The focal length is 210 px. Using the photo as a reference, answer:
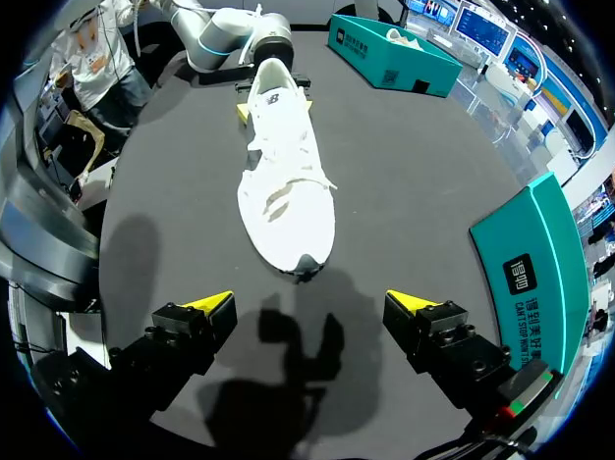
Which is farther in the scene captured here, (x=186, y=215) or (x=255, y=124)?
(x=186, y=215)

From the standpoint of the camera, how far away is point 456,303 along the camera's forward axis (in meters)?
0.229

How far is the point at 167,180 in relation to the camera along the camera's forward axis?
0.901 feet

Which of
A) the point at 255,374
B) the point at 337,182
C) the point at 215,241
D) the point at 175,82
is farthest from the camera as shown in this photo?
the point at 175,82

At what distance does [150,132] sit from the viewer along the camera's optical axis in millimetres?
318

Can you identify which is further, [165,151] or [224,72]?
[224,72]

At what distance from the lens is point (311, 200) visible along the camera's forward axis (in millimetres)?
196

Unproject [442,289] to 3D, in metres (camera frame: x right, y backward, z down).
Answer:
(0.187, -0.237, 0.085)

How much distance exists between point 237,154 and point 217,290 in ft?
0.678

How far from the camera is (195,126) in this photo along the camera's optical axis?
0.325 m

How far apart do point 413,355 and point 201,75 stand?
701mm

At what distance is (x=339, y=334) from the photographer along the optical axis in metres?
0.213

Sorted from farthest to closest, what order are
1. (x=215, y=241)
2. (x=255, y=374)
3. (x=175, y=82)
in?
(x=175, y=82) > (x=215, y=241) > (x=255, y=374)

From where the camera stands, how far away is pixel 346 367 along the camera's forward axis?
0.650ft

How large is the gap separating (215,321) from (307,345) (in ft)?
0.507

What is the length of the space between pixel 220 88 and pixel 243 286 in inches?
17.70

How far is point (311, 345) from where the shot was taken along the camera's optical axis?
0.678ft

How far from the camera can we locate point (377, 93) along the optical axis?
40.7 cm

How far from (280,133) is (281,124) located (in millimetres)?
13

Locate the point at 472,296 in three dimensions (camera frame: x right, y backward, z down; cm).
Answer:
(25.1, -23.3, 10.5)

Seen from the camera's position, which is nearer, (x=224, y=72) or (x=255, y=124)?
(x=255, y=124)

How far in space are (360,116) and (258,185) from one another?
28.1cm

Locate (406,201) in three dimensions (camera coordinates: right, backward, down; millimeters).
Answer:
(149, -287, -42)
